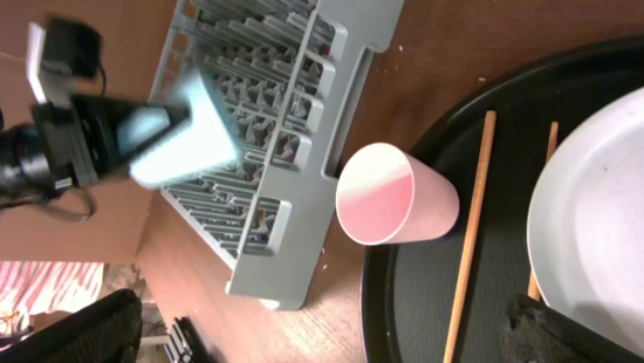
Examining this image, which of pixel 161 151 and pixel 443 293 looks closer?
pixel 161 151

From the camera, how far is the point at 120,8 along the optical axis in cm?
76.1

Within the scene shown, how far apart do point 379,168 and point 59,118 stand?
0.790ft

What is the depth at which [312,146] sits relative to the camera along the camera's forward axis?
0.40 metres

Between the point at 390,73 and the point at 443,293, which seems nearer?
the point at 443,293

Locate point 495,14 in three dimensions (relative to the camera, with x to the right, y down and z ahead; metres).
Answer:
(0.155, -0.149, 0.335)

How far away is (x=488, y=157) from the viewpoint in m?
0.31

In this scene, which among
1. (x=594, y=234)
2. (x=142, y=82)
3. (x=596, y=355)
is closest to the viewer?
(x=596, y=355)

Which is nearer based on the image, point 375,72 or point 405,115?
point 405,115

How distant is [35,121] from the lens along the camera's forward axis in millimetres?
263

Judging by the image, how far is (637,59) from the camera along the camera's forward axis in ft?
0.80

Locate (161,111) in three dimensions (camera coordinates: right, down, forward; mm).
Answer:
(-118, -51, 275)

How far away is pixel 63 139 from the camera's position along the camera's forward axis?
10.48 inches

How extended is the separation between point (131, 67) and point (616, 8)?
2.721 ft

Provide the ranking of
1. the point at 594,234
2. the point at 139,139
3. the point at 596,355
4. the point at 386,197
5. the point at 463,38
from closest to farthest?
the point at 596,355
the point at 594,234
the point at 139,139
the point at 386,197
the point at 463,38

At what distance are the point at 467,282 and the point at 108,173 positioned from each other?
0.954 feet

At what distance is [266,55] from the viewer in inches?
23.29

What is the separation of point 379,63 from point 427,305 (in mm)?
262

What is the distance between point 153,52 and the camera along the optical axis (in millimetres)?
820

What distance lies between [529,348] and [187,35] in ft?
2.57

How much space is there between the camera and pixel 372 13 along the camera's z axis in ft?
1.32

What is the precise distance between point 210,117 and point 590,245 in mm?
272

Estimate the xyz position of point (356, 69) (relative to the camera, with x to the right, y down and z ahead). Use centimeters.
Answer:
(3.7, -12.1, 40.6)
